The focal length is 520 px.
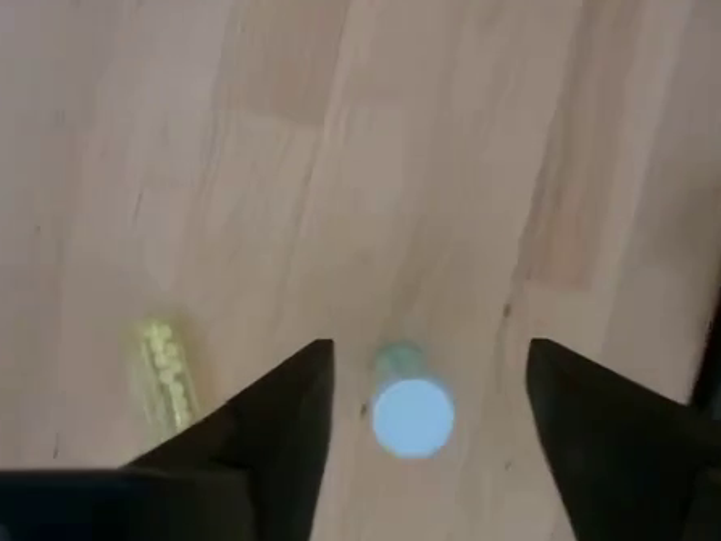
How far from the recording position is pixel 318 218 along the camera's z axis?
0.735 feet

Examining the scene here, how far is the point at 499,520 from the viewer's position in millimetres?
232

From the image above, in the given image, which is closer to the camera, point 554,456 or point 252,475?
point 252,475

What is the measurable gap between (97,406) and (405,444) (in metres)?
0.142

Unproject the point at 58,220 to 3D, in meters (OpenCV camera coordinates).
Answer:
(-0.127, -0.021, 0.223)

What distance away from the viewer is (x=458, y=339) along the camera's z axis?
0.227 m

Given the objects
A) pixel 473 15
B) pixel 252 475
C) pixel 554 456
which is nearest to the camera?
pixel 252 475

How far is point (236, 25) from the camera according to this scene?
0.721ft

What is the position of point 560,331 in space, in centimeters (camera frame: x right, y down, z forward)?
(8.9, 2.7, 22.8)

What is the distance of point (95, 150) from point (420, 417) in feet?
0.562

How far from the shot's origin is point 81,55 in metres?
0.220

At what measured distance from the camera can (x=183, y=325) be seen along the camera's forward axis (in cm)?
22.6

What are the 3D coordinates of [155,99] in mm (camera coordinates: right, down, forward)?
(-85, -71, 221)

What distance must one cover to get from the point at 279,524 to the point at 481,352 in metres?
0.169

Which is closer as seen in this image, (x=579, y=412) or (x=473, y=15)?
(x=579, y=412)

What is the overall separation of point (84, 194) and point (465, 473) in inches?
8.02

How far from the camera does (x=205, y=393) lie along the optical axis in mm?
227

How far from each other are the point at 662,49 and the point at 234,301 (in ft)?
0.706

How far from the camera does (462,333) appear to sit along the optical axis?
0.227 m

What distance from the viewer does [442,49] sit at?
22.1 centimetres

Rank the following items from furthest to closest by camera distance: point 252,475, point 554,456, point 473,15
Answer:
point 473,15 → point 554,456 → point 252,475

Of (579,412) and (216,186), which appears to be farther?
(216,186)

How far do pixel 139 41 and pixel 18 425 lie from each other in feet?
0.561
